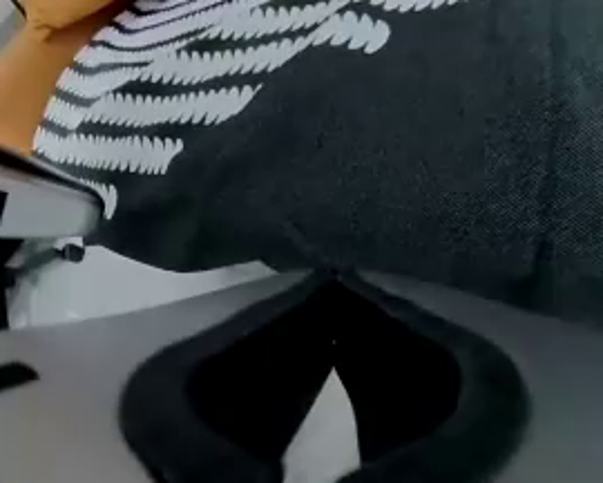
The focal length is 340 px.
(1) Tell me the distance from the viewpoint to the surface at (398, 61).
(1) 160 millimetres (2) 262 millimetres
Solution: 2
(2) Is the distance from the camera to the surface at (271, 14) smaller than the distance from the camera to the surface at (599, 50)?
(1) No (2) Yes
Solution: 1
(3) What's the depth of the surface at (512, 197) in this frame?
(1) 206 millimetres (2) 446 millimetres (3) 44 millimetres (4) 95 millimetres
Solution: 1
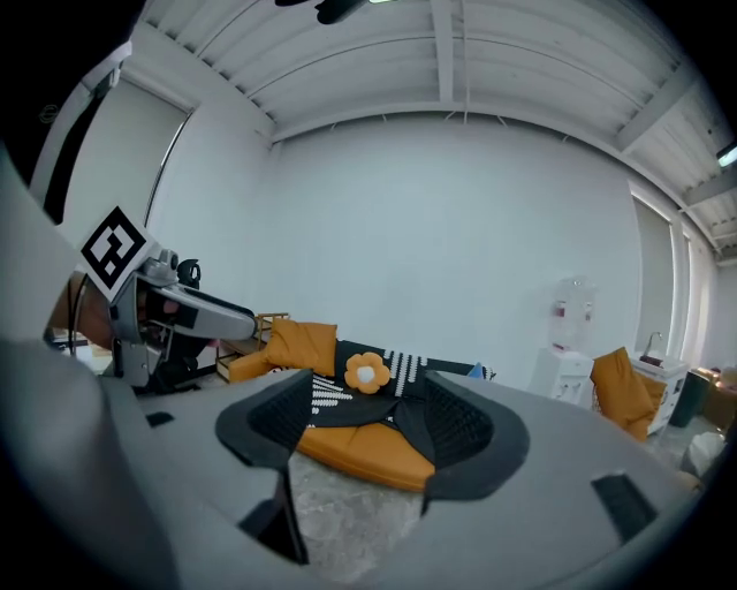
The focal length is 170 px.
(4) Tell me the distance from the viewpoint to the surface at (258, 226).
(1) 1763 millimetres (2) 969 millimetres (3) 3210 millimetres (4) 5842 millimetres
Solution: 1
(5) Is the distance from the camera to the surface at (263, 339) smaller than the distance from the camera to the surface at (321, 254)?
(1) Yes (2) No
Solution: 1
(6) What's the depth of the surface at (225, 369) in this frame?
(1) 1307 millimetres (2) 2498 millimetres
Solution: 1
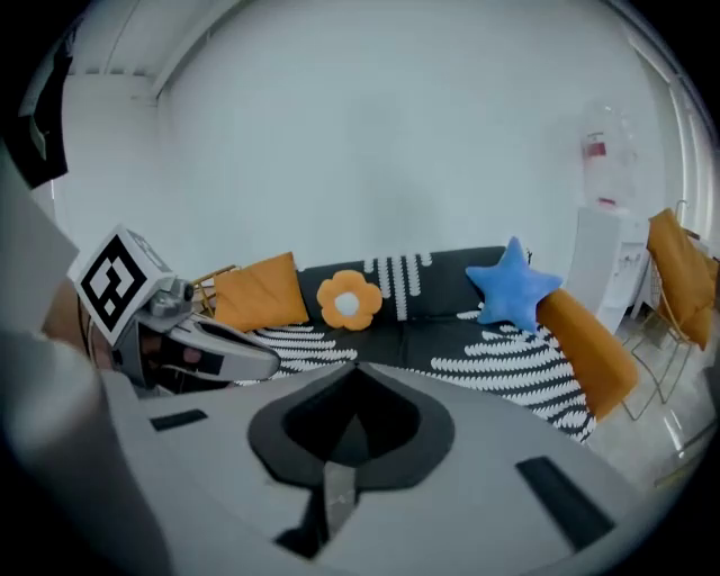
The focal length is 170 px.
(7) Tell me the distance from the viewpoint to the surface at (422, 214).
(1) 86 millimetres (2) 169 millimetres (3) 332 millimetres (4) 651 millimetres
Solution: 4
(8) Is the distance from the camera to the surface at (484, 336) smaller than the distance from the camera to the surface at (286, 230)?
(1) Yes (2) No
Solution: 1
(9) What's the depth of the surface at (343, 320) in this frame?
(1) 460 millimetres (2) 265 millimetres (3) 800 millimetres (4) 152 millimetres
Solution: 3
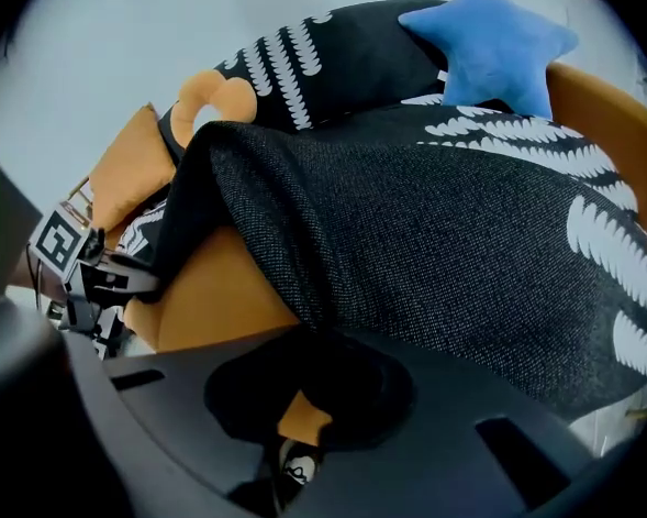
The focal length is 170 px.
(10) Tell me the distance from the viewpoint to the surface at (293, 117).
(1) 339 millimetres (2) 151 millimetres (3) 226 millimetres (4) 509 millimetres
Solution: 1
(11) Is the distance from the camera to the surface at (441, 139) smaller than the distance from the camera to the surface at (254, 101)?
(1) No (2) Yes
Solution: 2
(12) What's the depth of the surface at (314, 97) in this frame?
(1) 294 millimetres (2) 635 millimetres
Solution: 1
